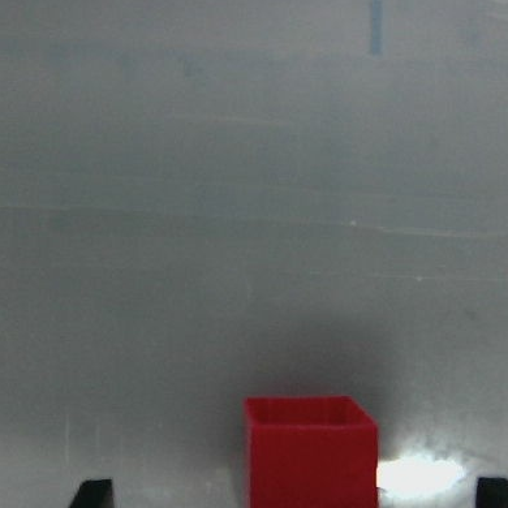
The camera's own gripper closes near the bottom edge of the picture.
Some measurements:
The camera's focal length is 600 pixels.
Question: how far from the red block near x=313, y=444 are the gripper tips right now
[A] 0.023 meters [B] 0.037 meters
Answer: A

